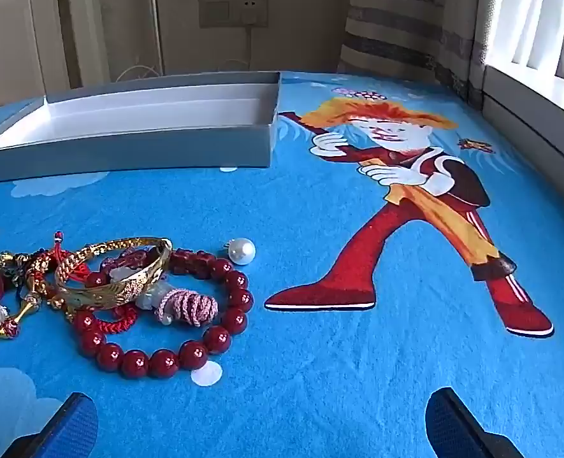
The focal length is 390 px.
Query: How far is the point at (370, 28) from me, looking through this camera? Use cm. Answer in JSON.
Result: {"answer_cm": 65.9}
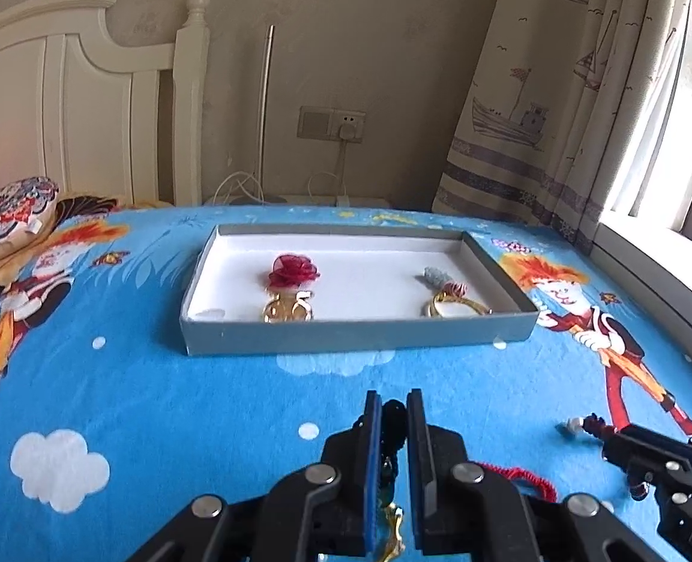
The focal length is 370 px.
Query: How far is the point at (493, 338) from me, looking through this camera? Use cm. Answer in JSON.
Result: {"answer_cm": 29.8}
